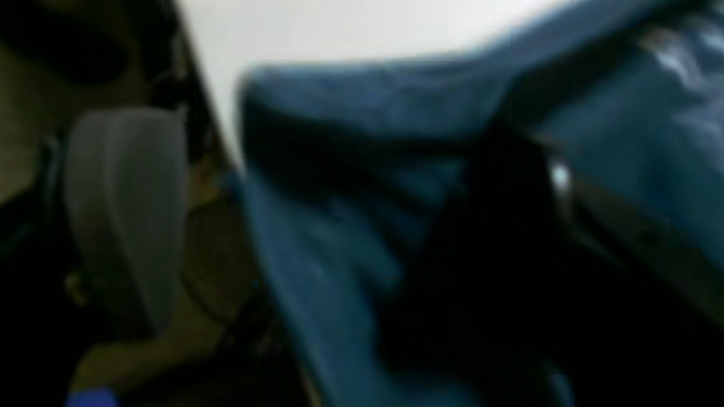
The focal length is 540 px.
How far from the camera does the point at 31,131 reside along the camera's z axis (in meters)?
1.008

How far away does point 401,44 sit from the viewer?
6.53 inches

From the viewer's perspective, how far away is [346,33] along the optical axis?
16.8 centimetres

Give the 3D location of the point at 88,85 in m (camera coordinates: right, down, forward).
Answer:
(-0.535, -0.231, 1.015)

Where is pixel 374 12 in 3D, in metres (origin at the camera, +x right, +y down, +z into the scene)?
(0.004, -0.060, 0.169)

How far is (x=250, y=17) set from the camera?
0.172m

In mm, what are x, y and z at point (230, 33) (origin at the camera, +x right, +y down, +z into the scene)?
(-43, -55, 171)

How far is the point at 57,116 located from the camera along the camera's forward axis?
3.312 feet

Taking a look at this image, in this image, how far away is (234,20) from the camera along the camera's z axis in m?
0.172

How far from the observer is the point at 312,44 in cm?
16.8

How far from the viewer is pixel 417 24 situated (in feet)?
0.548

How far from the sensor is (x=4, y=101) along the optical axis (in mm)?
1022
